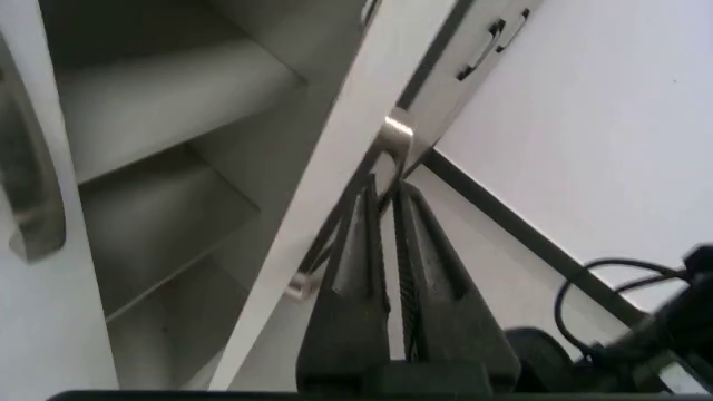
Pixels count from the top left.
Checking: how far is the spot at pixel (x=707, y=40) from my camera right now? 71.2 centimetres.
